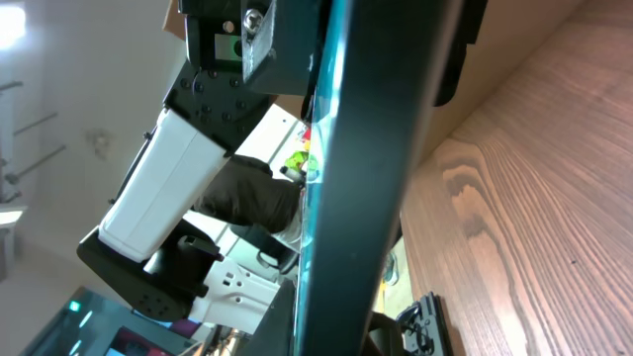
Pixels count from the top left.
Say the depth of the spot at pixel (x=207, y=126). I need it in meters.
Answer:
0.238m.
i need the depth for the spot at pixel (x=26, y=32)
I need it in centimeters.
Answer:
244.9cm.
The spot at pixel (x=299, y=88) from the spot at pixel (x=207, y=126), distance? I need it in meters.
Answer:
0.149m.
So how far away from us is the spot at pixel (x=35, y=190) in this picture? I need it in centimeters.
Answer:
302.9cm.
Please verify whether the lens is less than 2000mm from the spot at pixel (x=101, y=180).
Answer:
No.
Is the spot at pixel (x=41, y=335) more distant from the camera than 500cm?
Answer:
No.
